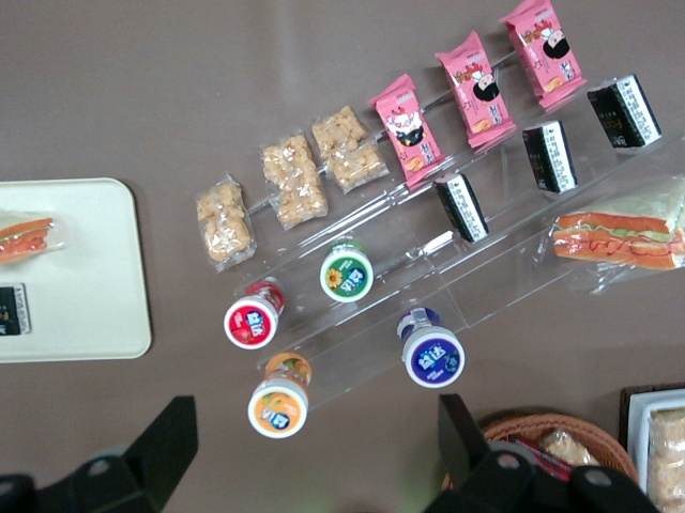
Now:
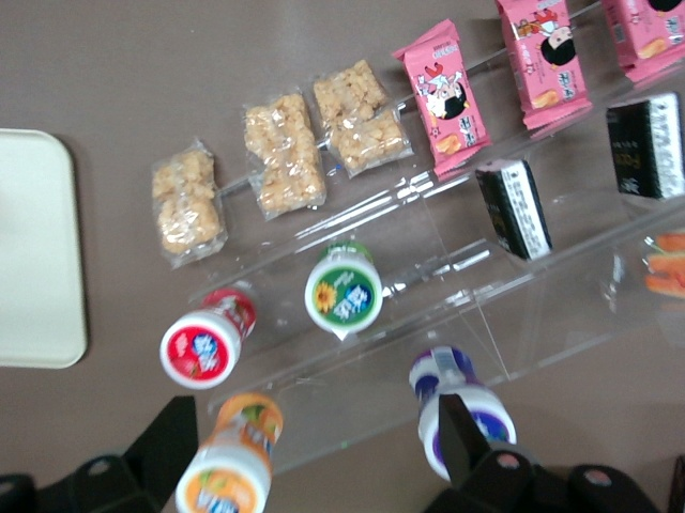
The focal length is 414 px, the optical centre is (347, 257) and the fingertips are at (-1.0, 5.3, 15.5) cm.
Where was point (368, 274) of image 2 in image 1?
[362, 260]
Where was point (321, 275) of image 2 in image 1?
[330, 263]
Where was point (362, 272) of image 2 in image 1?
[358, 259]
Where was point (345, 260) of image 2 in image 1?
[345, 252]
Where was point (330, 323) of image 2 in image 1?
[338, 295]
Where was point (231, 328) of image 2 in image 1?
[270, 306]
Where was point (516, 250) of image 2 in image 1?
[465, 236]
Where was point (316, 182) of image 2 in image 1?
[319, 199]
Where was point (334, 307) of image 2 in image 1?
[340, 284]
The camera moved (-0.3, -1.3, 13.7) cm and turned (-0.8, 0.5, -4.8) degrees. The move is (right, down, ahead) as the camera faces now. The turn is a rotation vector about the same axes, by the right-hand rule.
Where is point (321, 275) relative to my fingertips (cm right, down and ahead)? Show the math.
Same point in image 1: (330, 263)
Lens distortion: small
Without the rotation = (330, 263) rotated by (0.8, -0.5, 4.8) degrees = (326, 256)
Shift in y = 256 − 275 = -19 px
Pixels from centre = 256 − 257 = -1 px
Depth = (focal length × move down − pixels from centre × move ahead) / shift = (414 × (-1.3) − (-1) × 13.7) / (-19) = (-538.2 − (-13.7)) / (-19) = -524.5 / (-19) = 27.6 cm
Right of the camera = (x − centre x) × depth / focal length = (321 − 347) × 27.6 / 414 = -1.7 cm
Down from the camera = (y − centre y) × depth / focal length = (275 − 257) × 27.6 / 414 = 1.2 cm
From the fingertips = (right, down, depth) − fingertips = (-1.7, 1.2, 27.6) − (-1.0, 5.3, 15.5) = (-0.7, -4.1, 12.1) cm
Between the fingers? no
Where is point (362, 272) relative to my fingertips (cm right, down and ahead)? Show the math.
Same point in image 1: (358, 259)
Lens distortion: small
Without the rotation = (358, 259) rotated by (0.8, -0.5, 4.8) degrees = (354, 254)
Shift in y = 254 − 272 = -18 px
Pixels from centre = 254 − 257 = -3 px
Depth = (focal length × move down − pixels from centre × move ahead) / shift = (414 × (-1.3) − (-3) × 13.7) / (-18) = (-538.2 − (-41.1)) / (-18) = -497.1 / (-18) = 27.6 cm
Right of the camera = (x − centre x) × depth / focal length = (362 − 347) × 27.6 / 414 = 1.0 cm
Down from the camera = (y − centre y) × depth / focal length = (272 − 257) × 27.6 / 414 = 1.0 cm
From the fingertips = (right, down, depth) − fingertips = (1.0, 1.0, 27.6) − (-1.0, 5.3, 15.5) = (2.0, -4.3, 12.1) cm
Between the fingers? no
